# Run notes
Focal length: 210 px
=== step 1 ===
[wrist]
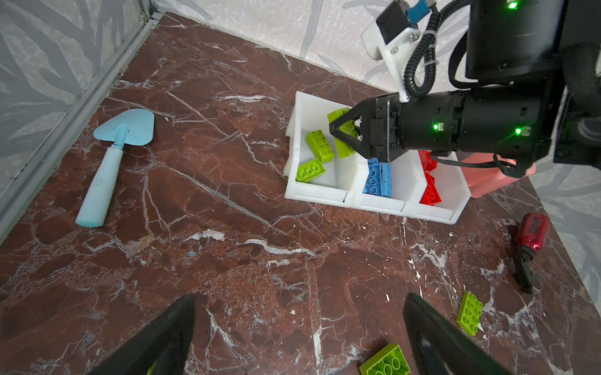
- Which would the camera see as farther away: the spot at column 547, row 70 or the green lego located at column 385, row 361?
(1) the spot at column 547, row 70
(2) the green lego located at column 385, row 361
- (2) the green lego located at column 385, row 361
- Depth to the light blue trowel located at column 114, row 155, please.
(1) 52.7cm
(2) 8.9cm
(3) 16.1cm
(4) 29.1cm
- (4) 29.1cm
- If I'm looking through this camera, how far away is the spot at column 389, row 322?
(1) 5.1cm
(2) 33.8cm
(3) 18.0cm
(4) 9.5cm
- (2) 33.8cm
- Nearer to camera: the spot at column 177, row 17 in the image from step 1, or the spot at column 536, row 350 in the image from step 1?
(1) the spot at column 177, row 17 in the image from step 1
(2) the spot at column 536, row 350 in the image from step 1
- (2) the spot at column 536, row 350 in the image from step 1
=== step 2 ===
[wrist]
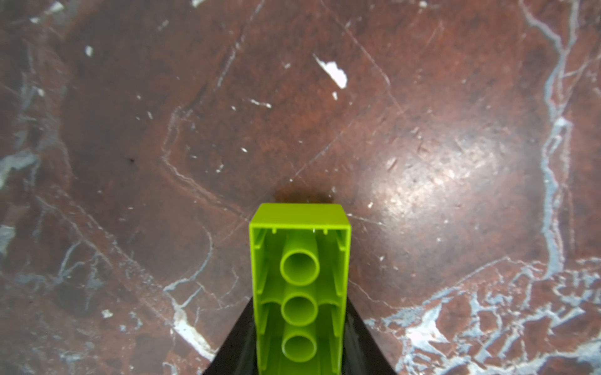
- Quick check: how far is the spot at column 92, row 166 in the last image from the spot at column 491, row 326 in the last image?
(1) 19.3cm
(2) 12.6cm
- (1) 19.3cm
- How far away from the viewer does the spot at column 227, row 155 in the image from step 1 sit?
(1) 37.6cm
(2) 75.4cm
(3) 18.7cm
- (1) 37.6cm
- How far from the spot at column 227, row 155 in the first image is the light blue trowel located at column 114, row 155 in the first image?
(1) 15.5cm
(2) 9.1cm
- (1) 15.5cm
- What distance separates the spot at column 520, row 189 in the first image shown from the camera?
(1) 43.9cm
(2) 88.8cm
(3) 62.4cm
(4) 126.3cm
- (3) 62.4cm
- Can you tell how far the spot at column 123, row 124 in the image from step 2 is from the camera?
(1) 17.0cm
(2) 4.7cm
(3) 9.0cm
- (3) 9.0cm
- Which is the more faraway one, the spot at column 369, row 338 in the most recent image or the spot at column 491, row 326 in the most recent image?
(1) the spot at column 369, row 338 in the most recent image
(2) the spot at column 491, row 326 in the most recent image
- (2) the spot at column 491, row 326 in the most recent image
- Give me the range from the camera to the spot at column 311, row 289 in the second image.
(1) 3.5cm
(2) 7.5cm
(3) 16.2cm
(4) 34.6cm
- (2) 7.5cm
